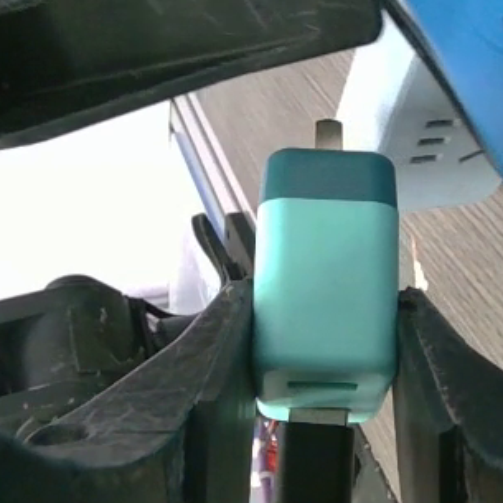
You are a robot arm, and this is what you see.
In terms of width, is the teal charger at (329, 215) smaller than 10 millimetres? (Y/N)
=> N
If we moved the teal charger at (329, 215) instead of the camera, which way sideways would it need to go to be horizontally centred in the photo?
=> left
Is the pale power strip at (401, 121) down or up from the teal charger at (329, 215), going by the image?
=> up
Toward which side of the image, left or right, must the pale power strip at (401, 121) move to be horizontally centred?
=> left
